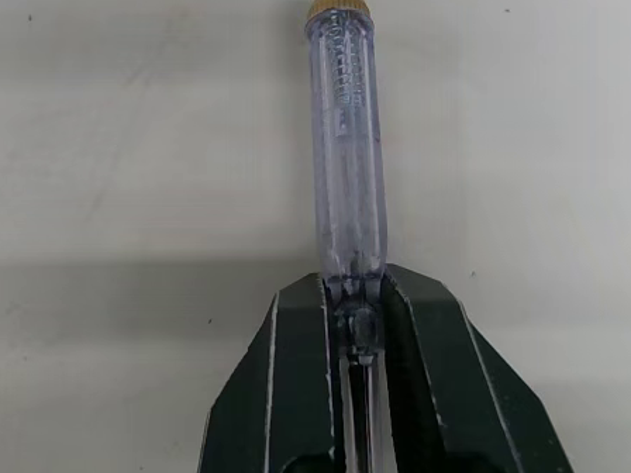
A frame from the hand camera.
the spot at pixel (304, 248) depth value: 10.6 cm
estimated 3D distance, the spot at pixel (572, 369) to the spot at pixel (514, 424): 5.0 cm
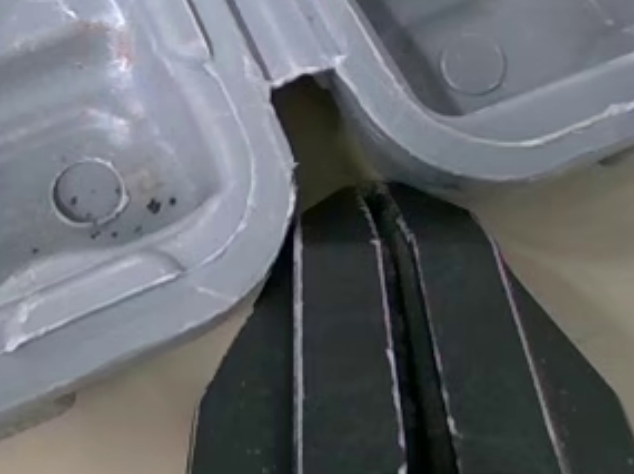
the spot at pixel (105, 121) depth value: 9.6 cm
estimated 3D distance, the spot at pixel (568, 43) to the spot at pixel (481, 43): 1.1 cm
